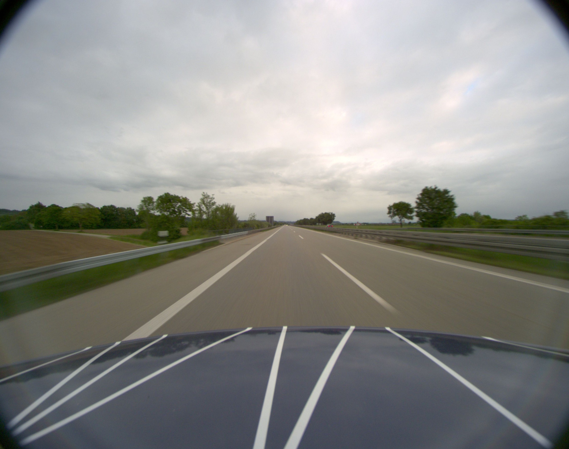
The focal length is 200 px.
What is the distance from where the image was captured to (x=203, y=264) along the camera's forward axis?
876cm

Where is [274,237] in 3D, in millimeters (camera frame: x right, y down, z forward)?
(-1343, 1388, 25114)

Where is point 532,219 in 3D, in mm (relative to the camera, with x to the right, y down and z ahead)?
(65253, -1816, 52730)

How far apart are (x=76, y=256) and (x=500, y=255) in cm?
3658

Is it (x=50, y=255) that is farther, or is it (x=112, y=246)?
(x=112, y=246)

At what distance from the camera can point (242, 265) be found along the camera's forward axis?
8304 mm

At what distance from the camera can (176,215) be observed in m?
54.9

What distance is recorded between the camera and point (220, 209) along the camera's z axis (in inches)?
1585

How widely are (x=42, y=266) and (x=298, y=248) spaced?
24.5 metres

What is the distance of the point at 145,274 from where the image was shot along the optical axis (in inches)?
284

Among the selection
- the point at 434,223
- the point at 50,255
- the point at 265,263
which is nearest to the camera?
the point at 265,263

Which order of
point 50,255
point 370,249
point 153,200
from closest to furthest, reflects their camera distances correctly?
1. point 370,249
2. point 50,255
3. point 153,200

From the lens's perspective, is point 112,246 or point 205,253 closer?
point 205,253

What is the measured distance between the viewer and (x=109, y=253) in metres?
26.2

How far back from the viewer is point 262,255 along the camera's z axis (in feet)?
35.4

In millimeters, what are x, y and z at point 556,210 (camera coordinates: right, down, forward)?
(71646, -4315, 52929)

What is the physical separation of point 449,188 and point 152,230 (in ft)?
232

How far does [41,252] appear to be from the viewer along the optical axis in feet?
86.2

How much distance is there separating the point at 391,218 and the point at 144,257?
5673cm

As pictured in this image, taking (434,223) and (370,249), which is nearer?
(370,249)

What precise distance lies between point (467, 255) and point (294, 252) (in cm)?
790

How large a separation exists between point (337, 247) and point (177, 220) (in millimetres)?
50962

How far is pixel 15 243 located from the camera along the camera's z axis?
38348 millimetres
